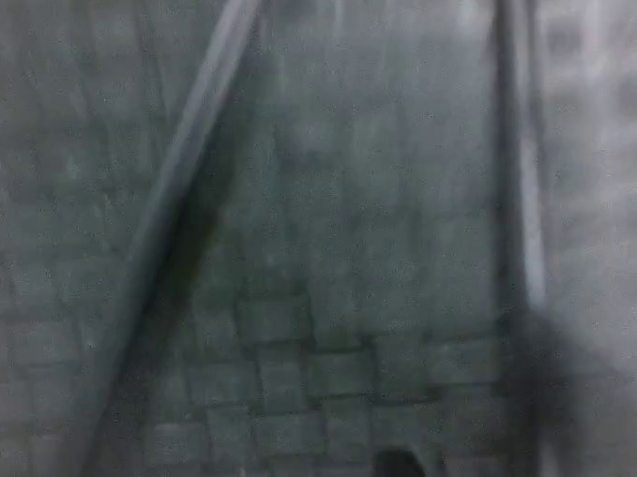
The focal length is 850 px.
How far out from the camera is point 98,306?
15.9cm

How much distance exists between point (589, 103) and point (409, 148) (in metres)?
0.031

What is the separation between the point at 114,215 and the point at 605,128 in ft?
0.291

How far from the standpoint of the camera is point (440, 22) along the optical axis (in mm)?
153

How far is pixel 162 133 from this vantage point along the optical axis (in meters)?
0.157

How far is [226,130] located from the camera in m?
0.156

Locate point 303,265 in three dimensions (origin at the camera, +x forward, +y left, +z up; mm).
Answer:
(158, 3, -5)

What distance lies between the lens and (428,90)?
0.154m

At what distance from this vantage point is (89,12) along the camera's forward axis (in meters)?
0.156

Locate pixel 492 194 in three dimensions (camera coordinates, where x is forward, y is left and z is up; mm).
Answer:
(155, -31, 8)

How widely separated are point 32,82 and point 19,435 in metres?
0.067

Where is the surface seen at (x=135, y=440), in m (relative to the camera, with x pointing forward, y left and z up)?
(0.161, 0.035, -0.039)

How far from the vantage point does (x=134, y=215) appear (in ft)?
0.517

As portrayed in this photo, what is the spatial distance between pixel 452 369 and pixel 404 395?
1.0 cm

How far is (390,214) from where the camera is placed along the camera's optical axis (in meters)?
0.156

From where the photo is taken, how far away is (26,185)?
15.9 centimetres
